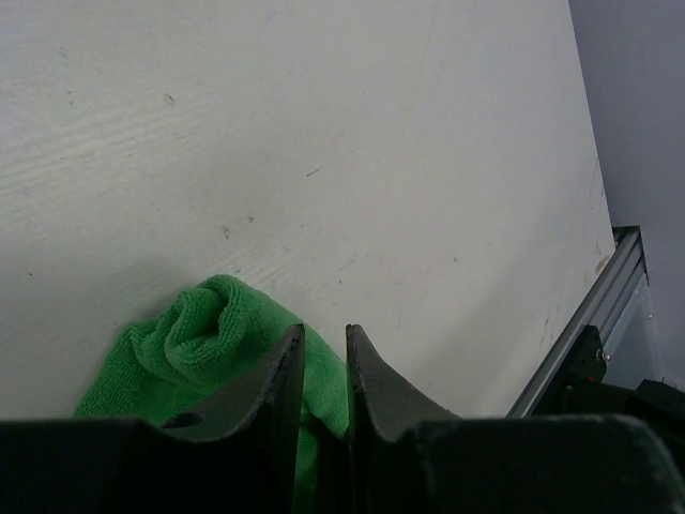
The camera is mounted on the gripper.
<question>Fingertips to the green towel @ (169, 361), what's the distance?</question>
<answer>Something like 0.060 m.</answer>
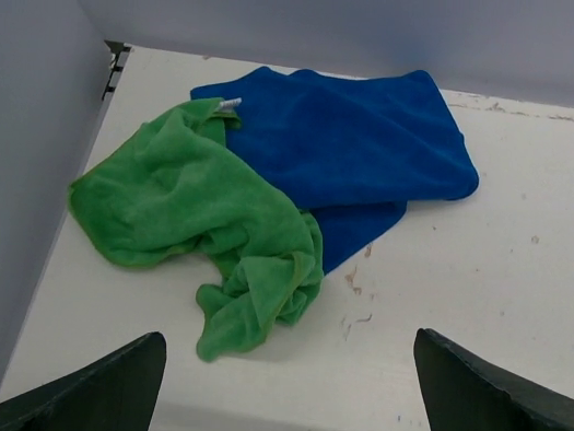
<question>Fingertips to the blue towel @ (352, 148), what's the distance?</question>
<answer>Something like 0.300 m.</answer>
